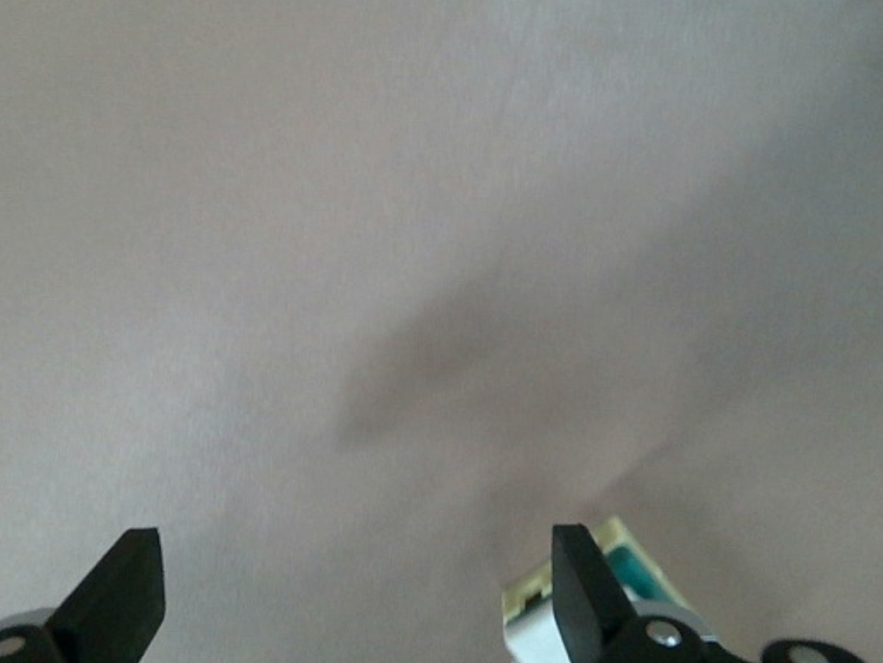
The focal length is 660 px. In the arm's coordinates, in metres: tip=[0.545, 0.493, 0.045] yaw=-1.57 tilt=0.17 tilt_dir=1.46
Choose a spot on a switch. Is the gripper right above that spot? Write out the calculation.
Switch: pixel (539, 648)
Spot straight below the gripper: (389, 473)
Gap right in the picture ~ 0.045 m
Gap up in the picture ~ -0.041 m
Picture right, in the arm's axes = (cos(yaw), sin(yaw)) = (cos(-1.57), sin(-1.57)) = (0.001, -1.000)
Picture up, in the arm's axes = (-sin(yaw), cos(yaw)) = (1.000, 0.001)
Move = gap right * picture right + gap up * picture up = 0.045 * (0.001, -1.000) + (-0.041) * (1.000, 0.001) = (-0.041, -0.045) m
Target = tip + move = (0.545, 0.493) + (-0.041, -0.045) = (0.504, 0.448) m
Length of the move = sqrt((-0.041)**2 + (-0.045)**2) = 0.061 m
Lined up (within 0.02 m)? 0.061 >= 0.02, so no
